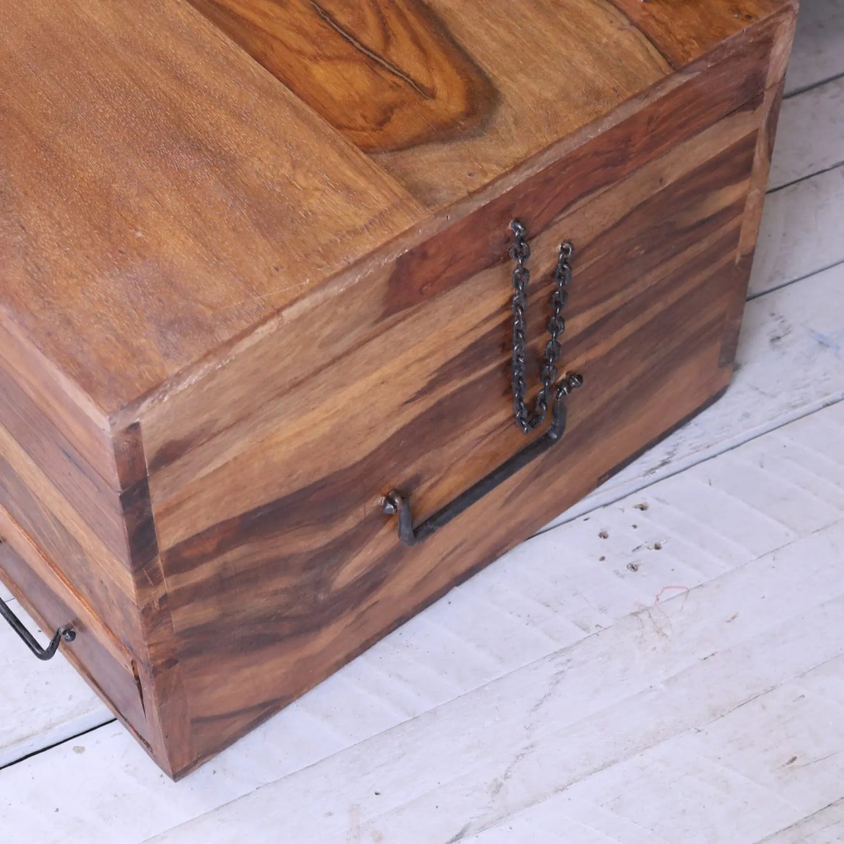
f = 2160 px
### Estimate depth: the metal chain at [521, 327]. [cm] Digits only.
94.1

